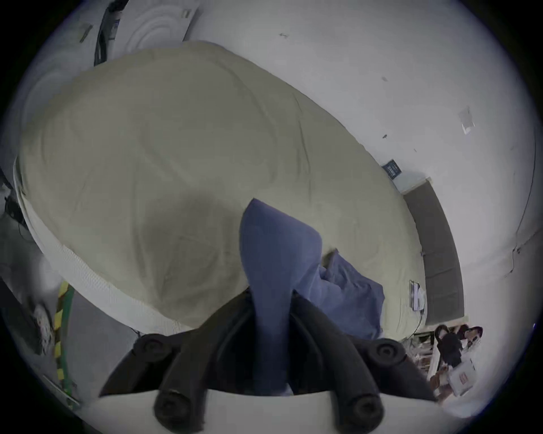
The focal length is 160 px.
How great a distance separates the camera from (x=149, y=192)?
0.178m

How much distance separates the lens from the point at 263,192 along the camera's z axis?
11.06 inches

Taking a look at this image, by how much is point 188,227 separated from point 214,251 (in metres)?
0.048

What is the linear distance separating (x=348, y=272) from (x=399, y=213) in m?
0.800

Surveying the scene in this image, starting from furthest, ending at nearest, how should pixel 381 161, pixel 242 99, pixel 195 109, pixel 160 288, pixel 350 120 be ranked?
pixel 381 161 > pixel 350 120 > pixel 242 99 > pixel 195 109 > pixel 160 288

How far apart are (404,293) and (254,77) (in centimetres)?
115.6

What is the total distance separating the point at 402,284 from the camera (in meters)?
0.502

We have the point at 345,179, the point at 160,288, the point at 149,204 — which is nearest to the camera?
the point at 160,288

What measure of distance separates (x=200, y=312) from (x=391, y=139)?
1.417m

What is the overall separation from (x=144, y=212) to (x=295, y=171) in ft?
1.001

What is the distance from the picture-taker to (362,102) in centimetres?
76.7

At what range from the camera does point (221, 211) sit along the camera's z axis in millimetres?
228

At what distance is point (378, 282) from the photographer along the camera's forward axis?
388mm

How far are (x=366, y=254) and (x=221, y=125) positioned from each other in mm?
485

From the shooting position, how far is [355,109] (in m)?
0.822

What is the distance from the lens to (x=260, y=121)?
1.205 ft

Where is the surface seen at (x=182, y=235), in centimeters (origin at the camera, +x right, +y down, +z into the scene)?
(-11.5, 2.3, 18.7)

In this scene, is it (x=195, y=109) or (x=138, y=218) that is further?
(x=195, y=109)

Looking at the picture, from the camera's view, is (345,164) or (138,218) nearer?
(138,218)

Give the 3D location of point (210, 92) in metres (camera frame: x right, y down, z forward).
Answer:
(-0.163, -0.333, 0.321)

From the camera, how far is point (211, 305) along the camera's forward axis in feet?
0.573

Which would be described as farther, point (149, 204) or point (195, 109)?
point (195, 109)

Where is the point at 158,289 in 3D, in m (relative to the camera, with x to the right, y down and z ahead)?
(-0.135, 0.086, 0.149)
